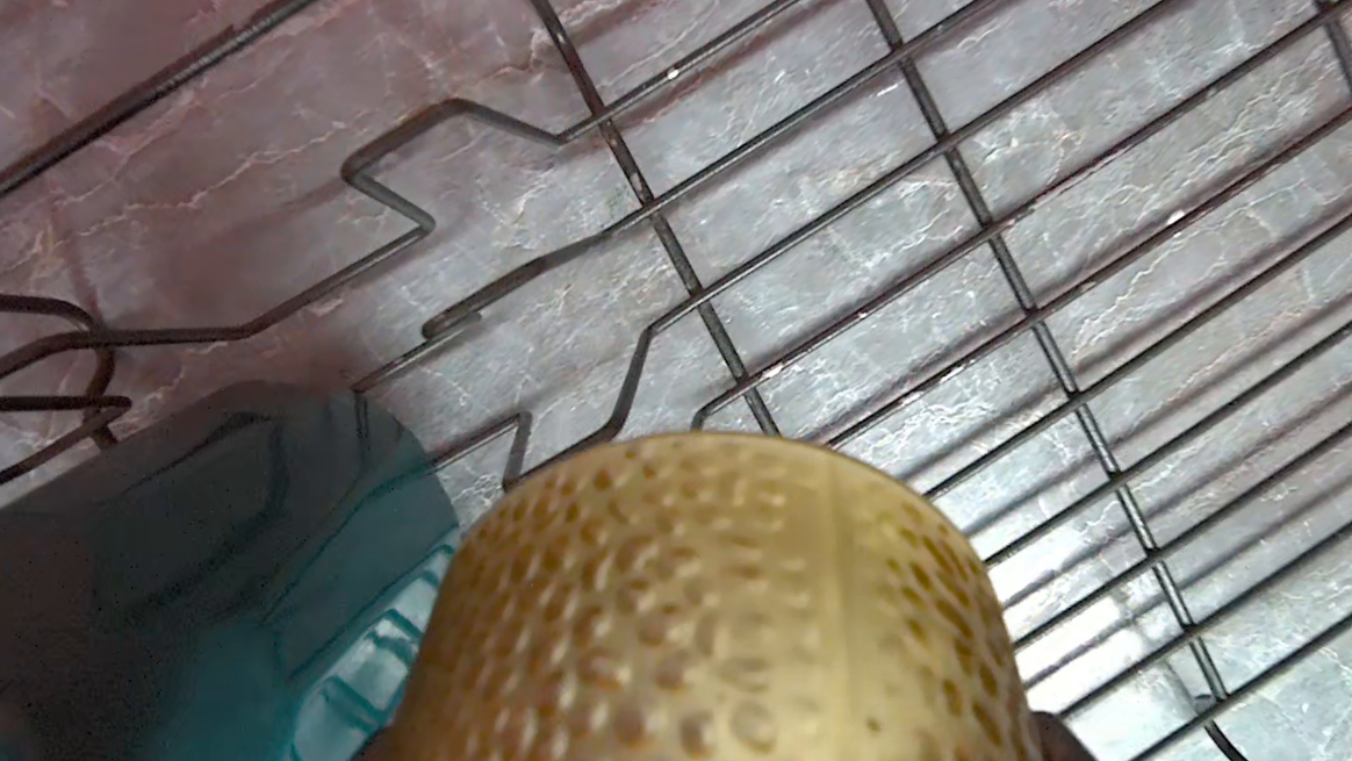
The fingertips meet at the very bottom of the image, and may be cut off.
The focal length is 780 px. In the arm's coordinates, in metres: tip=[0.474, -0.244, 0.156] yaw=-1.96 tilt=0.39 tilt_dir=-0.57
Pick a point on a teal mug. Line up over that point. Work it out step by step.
Teal mug: pixel (87, 651)
Spot straight below the gripper: (676, 455)
Offset right in the picture ≈ -0.083 m
Offset up in the picture ≈ 0.008 m (as if seen from straight overhead; perspective puts the point's pixel below the landing spot)
Picture right, in the arm's axes = (cos(yaw), sin(yaw)) = (cos(-1.96), sin(-1.96)) = (-0.379, -0.925)
Picture up, in the arm's axes = (-sin(yaw), cos(yaw)) = (0.925, -0.379)
Move = offset right · picture right + offset up · picture up = -0.083 · (-0.379, -0.925) + 0.008 · (0.925, -0.379) = (0.039, 0.074) m
New position = tip + move = (0.474, -0.244) + (0.039, 0.074) = (0.513, -0.170) m
Length of the move = √(0.039² + 0.074²) = 0.084 m
Already lined up (within 0.02 m)? 0.084 ≥ 0.02, so no
